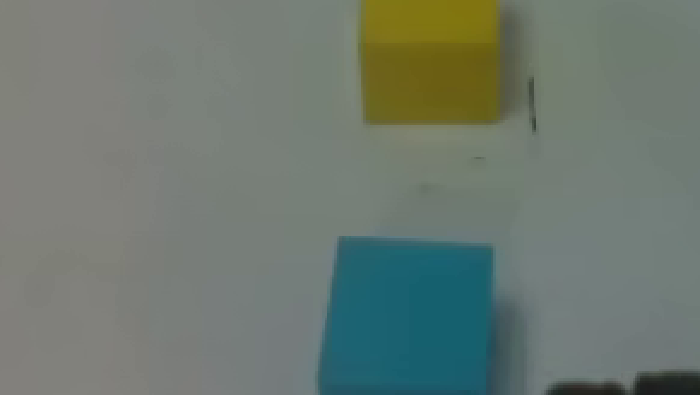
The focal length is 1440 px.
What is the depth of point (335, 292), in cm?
35.9
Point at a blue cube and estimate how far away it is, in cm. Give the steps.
Pixel: (410, 309)
Opposite edges: (324, 342), (490, 350)
Span in the image = sqrt((490 - 324)**2 + (350 - 342)**2) = 166 px
Real span ~ 4.0 cm
Depth = focal length * real span / span in the image = 1440 * 4.0 / 166 = 34.7 cm
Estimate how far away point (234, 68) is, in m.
0.447
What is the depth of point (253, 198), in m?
0.418
